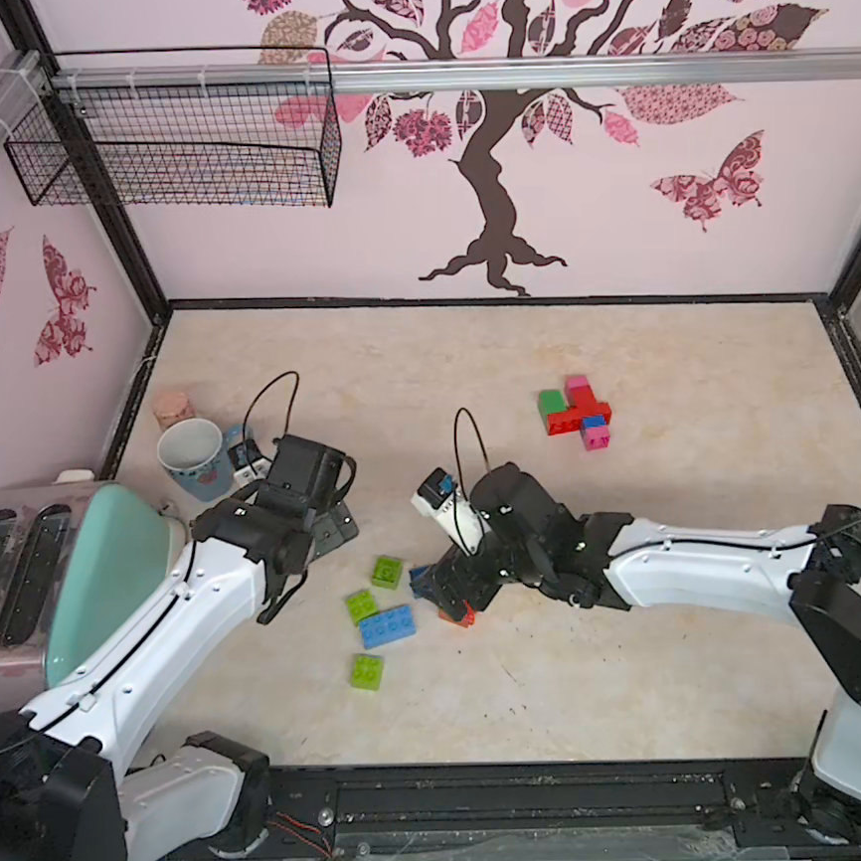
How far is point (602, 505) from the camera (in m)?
0.990
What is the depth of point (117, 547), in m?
0.757
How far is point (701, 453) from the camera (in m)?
1.048
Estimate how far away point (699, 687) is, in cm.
84.0
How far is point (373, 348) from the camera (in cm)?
117.5
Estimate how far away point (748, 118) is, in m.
1.041
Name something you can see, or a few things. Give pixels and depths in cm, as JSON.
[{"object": "red long brick", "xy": [559, 423], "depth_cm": 105.6}, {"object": "black wire basket", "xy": [85, 146], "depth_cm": 100.0}, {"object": "black base rail", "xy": [380, 812], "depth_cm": 76.5}, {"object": "small pink cup", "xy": [170, 408], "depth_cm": 95.6}]
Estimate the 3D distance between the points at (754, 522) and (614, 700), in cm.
31.6
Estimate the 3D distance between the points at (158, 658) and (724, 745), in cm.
63.3
